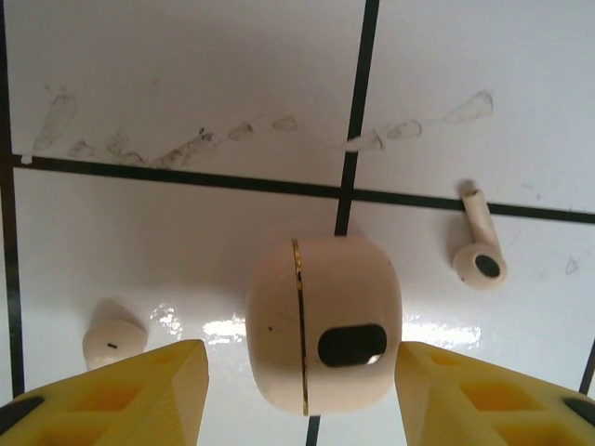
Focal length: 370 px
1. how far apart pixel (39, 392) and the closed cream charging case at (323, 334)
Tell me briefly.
6.2 cm
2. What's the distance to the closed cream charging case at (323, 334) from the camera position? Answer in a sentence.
It's 9.6 cm away.
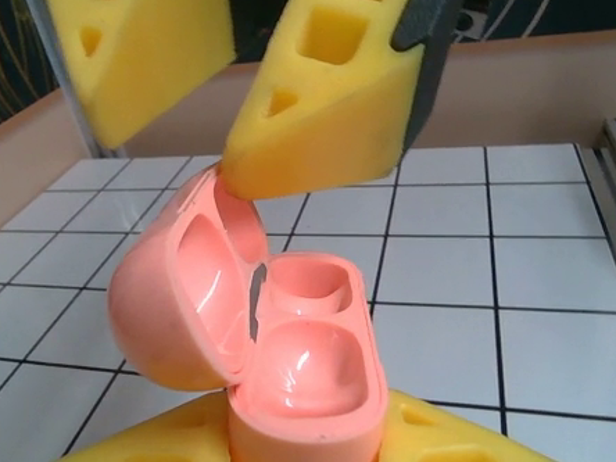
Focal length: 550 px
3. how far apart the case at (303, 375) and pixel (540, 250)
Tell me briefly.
47.3 cm
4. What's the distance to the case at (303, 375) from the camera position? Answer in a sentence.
It's 8.1 cm away.
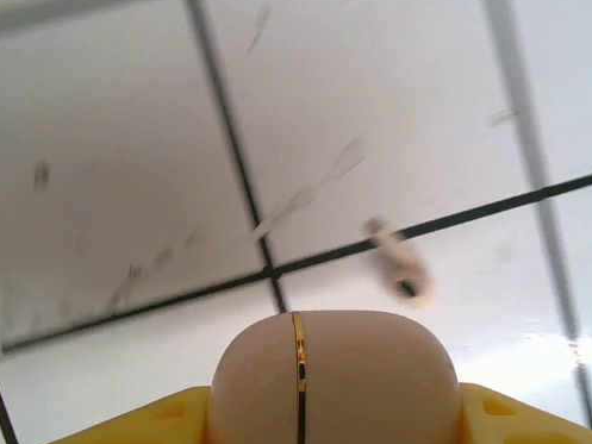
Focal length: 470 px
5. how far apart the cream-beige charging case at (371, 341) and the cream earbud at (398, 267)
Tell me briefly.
9.1 cm
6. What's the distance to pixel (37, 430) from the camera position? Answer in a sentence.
It's 15.9 cm away.
